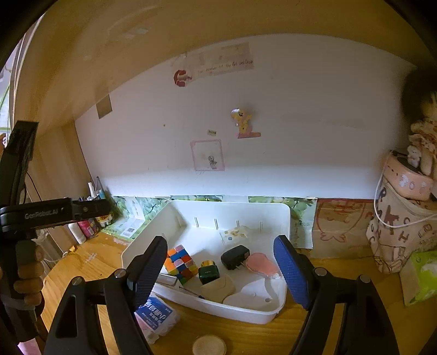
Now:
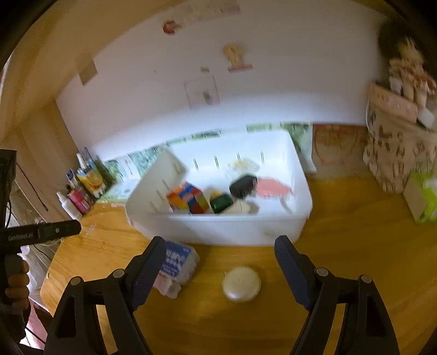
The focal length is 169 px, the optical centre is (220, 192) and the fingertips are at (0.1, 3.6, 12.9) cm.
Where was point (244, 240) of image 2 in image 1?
[219, 314]
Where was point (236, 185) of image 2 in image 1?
[227, 256]
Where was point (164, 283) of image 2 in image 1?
[145, 331]
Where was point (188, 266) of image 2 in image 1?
[168, 322]
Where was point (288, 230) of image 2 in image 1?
[258, 320]
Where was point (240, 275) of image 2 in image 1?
[209, 342]
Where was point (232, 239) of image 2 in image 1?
[209, 309]
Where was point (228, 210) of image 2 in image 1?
[211, 284]
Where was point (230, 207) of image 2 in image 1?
[215, 280]
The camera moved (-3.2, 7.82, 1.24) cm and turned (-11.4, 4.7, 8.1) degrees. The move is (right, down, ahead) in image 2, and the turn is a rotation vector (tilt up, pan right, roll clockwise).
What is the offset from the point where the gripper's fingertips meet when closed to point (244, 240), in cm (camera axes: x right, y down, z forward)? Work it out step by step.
In image 1: (219, 314)
Lens distortion: too large to triangulate
Depth by eye ≈ 24.6 cm
Right of the camera ≈ 3.5 cm
Down from the camera ≈ 7.2 cm
From the fingertips = (right, down, depth) - fingertips = (3.5, 7.2, 24.6) - (0.1, 3.6, 12.9) = (3.4, 3.6, 11.7) cm
Between the fingers? no
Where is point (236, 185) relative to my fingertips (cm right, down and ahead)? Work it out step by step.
In image 1: (227, 256)
Lens distortion: too large to triangulate
Depth by eye ≈ 34.1 cm
Right of the camera = (x - centre x) * depth / focal length = (236 - 220) * 34.1 / 169 = 3.2 cm
Down from the camera = (y - centre y) * depth / focal length = (185 - 192) * 34.1 / 169 = -1.4 cm
From the fingertips = (right, down, depth) - fingertips = (3.2, -1.4, 34.1) - (0.1, 3.6, 12.9) = (3.1, -5.0, 21.2) cm
Between the fingers? no
